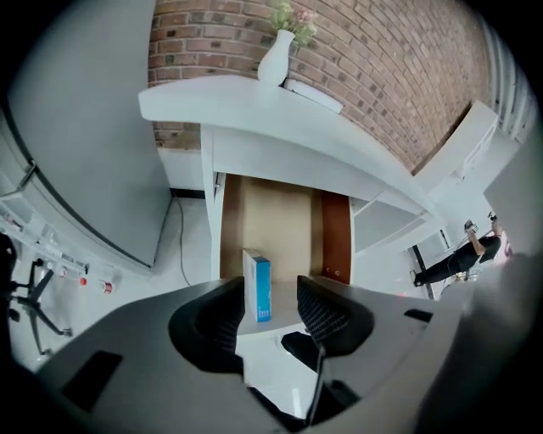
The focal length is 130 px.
Estimate depth: the point at (237, 197). Round it. Spell it out.
=> thirty-one centimetres
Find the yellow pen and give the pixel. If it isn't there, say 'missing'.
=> missing
Need to know how much deeper the point at (377, 280) is than the point at (206, 270). Round it. Spell it out.
=> forty centimetres
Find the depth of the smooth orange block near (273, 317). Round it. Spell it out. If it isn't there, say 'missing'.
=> missing
Point to the small box. If it isn't there, say 'missing'.
=> (257, 288)
Where along the depth axis is the open drawer near (279, 212), counting from the camera? Round it. Spell it out. If it isn't there, say 'missing'.
=> thirty-four centimetres
